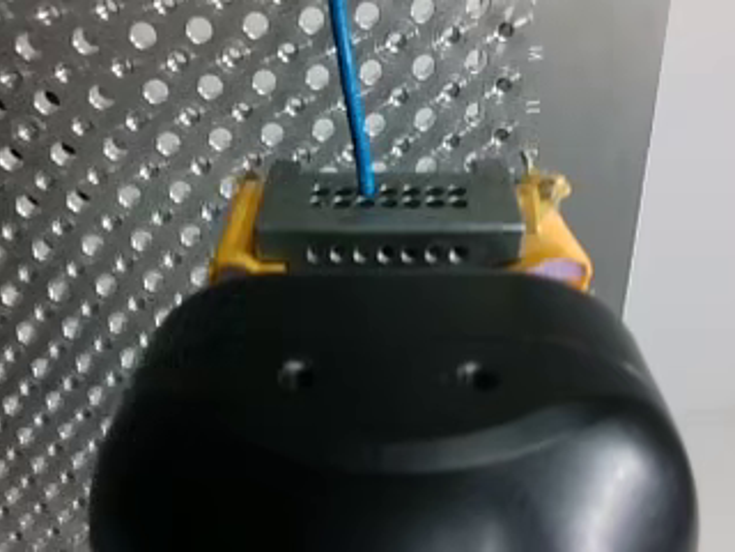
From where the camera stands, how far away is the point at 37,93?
25.5 centimetres

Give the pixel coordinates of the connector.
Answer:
(384, 226)

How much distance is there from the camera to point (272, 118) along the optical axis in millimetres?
268

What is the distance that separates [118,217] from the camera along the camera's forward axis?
0.937 feet

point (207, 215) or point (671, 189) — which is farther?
point (671, 189)

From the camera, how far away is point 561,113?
278 millimetres

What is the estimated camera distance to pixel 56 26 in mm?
244

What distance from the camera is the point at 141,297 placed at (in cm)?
30.5

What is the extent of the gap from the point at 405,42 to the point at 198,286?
136mm

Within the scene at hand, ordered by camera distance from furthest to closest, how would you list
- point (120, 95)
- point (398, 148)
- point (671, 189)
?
point (671, 189)
point (398, 148)
point (120, 95)

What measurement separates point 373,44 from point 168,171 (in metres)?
0.094

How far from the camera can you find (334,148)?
0.910 feet

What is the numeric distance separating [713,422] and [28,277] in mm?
1014

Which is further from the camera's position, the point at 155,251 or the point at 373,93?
the point at 155,251

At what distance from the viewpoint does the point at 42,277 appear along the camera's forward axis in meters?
0.294

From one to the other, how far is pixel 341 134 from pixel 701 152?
2.168 ft

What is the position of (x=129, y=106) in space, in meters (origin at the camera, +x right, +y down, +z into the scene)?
(-0.090, -0.064, 0.261)

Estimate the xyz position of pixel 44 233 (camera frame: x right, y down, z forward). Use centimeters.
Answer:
(-13.3, -1.7, 28.4)
